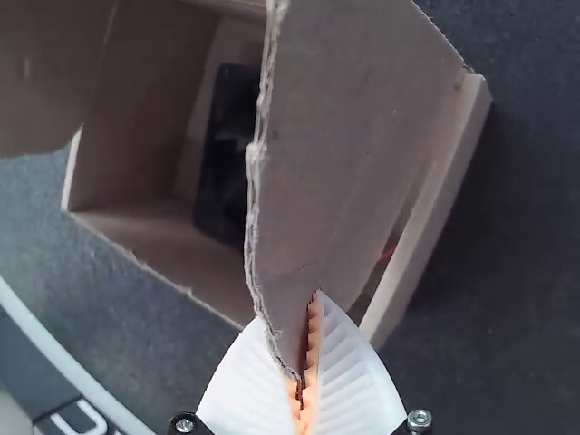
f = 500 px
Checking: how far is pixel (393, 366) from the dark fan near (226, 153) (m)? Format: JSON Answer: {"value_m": 0.152}
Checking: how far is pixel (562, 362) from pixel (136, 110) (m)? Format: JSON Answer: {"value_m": 0.273}
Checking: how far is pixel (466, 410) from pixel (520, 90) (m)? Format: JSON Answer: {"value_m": 0.179}
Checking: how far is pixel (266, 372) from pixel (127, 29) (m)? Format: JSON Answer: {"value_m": 0.190}
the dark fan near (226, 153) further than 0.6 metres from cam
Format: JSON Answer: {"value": false}
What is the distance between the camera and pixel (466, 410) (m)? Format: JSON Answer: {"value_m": 0.255}
